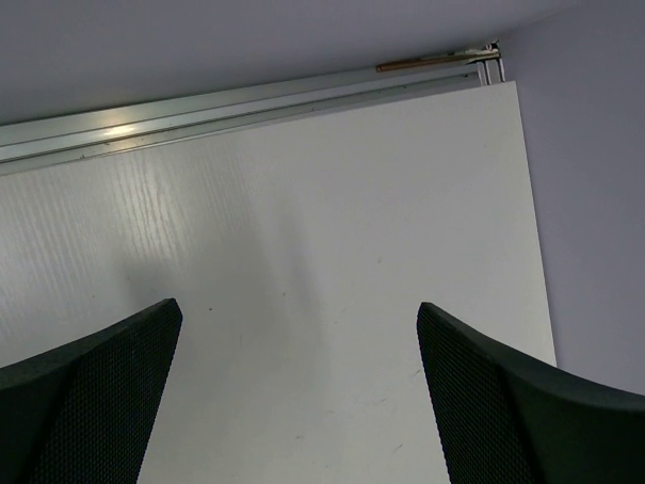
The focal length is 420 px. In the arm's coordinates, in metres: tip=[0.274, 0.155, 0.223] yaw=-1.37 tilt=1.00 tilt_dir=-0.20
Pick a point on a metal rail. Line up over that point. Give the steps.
Metal rail: at (229, 101)
Spot straight below the gripper: (167, 279)
Gap right in the picture ≈ 0.055 m
Gap up in the picture ≈ 0.159 m
Picture right, in the arm's axes = (cos(yaw), sin(yaw)) = (cos(-1.37), sin(-1.37)) = (0.199, -0.980)
Picture up, in the arm's axes = (-sin(yaw), cos(yaw)) = (0.980, 0.199)
Move = gap right × picture right + gap up × picture up = 0.055 × (0.199, -0.980) + 0.159 × (0.980, 0.199) = (0.167, -0.022) m
Target = tip + move = (0.274, 0.155) + (0.167, -0.022) = (0.441, 0.133) m
Distance to move = √(0.167² + (-0.022)²) = 0.168 m
Lined up before moving (within 0.02 m)? 0.168 ≥ 0.02, so no
